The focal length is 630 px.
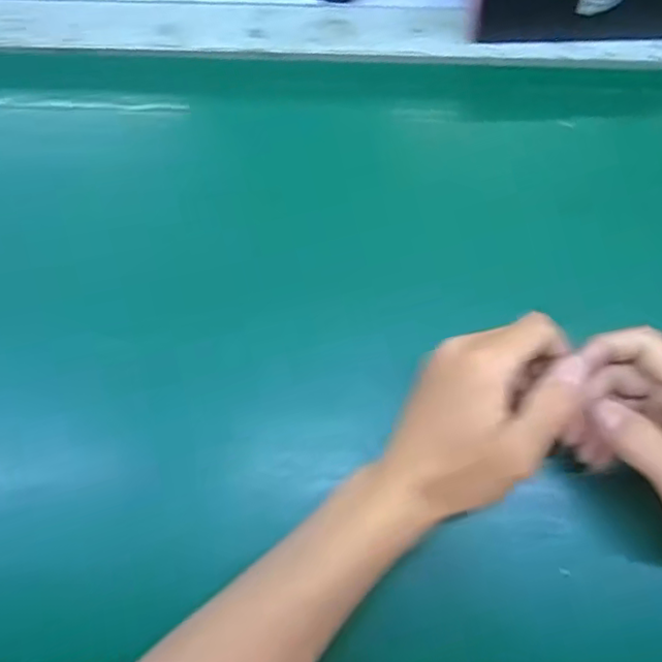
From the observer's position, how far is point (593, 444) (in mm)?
325

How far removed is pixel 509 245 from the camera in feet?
2.38

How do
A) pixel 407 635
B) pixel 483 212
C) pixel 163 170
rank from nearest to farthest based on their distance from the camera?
pixel 407 635 → pixel 163 170 → pixel 483 212

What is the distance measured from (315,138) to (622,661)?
0.49 m

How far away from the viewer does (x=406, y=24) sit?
0.46 metres

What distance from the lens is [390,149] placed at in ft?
2.07

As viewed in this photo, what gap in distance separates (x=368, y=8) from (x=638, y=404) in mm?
355

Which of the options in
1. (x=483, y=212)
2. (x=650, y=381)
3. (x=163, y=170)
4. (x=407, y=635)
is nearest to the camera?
(x=650, y=381)

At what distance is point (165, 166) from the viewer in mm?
588

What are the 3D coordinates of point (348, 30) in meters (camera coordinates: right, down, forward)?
(0.013, -0.241, 0.470)

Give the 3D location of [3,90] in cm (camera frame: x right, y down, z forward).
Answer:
(-26.6, -20.1, 52.0)

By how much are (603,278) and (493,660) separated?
48.3 cm

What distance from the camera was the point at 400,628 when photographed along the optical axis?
382 mm

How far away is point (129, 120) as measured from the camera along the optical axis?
22.23 inches

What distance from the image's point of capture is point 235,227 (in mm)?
630

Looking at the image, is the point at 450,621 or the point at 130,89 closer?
the point at 450,621

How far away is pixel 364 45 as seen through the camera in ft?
1.54

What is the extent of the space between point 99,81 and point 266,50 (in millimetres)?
165

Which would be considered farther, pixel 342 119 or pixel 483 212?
pixel 483 212

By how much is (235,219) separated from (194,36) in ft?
0.62

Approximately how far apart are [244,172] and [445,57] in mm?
244

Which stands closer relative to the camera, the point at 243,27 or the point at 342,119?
the point at 243,27

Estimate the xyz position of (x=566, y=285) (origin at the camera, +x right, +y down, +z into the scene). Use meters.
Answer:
(0.288, -0.060, 0.738)
